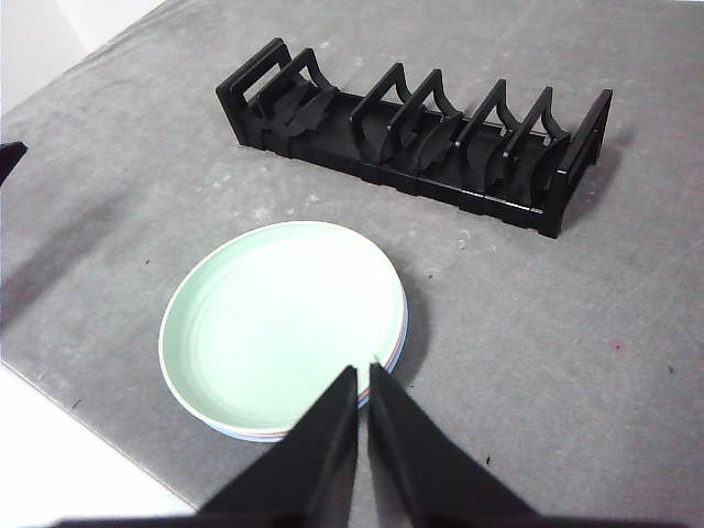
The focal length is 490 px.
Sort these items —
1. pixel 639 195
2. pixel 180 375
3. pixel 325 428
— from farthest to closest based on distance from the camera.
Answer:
pixel 639 195, pixel 180 375, pixel 325 428

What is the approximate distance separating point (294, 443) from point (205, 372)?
0.353 metres

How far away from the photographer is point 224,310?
0.448 m

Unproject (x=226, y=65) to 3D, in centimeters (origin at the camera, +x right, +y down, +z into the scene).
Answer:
(-20.9, -30.6, 77.2)

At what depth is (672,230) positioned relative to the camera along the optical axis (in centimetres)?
43.3

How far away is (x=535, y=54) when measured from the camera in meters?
0.635

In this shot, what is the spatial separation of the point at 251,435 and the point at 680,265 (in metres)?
0.366

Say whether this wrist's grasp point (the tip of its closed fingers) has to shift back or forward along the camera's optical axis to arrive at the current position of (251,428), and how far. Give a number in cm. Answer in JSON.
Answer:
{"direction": "forward", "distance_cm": 23.2}

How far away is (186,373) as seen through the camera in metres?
0.404

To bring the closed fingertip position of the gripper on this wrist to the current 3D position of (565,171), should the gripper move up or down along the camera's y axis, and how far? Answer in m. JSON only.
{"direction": "up", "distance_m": 0.102}

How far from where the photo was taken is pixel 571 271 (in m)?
0.427

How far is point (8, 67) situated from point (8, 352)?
1274 millimetres

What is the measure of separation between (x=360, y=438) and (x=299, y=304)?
0.432ft

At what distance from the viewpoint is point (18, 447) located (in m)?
0.420

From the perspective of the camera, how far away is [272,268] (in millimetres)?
465

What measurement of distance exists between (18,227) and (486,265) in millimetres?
562

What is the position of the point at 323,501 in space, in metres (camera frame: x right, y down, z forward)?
(-0.006, 0.037, 0.076)

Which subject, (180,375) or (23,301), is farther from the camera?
(23,301)

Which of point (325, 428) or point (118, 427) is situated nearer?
point (325, 428)

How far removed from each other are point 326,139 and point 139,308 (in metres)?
0.279

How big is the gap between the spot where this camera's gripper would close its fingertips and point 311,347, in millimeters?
298

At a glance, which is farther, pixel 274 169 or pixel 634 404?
pixel 274 169

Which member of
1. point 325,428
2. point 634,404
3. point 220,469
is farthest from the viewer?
point 220,469

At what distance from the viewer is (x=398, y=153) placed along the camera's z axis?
1.639ft

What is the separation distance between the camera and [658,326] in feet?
1.251

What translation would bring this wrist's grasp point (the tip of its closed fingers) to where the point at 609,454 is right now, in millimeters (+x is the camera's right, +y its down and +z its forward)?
(165, 99, 209)

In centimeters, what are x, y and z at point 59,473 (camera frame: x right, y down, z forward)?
(-24.1, 16.9, 39.8)
